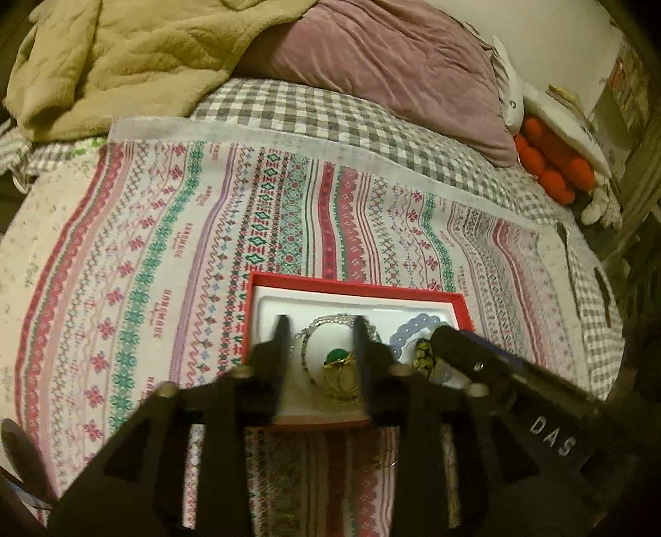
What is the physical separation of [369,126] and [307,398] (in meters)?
0.370

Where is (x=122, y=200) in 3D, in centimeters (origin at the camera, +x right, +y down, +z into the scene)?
(-23.0, -7.1, 22.4)

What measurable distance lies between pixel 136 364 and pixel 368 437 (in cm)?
18.2

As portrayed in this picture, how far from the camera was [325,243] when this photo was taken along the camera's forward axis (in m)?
0.248

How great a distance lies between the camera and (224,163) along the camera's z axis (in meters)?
0.258

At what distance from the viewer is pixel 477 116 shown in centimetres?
50.6

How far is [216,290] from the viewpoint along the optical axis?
0.625ft

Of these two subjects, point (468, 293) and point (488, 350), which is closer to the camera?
point (488, 350)

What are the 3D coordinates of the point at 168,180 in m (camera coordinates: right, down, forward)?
(-0.180, -0.096, 0.252)

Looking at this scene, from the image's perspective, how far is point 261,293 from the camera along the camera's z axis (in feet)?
0.520

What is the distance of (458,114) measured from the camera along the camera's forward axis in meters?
0.495

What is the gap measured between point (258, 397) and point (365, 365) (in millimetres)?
37

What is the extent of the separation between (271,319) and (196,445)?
0.349 feet

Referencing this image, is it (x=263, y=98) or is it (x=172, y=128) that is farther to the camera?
(x=263, y=98)

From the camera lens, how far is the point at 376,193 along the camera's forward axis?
306 mm

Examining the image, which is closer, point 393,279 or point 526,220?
point 393,279

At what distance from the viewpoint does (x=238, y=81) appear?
0.358 metres
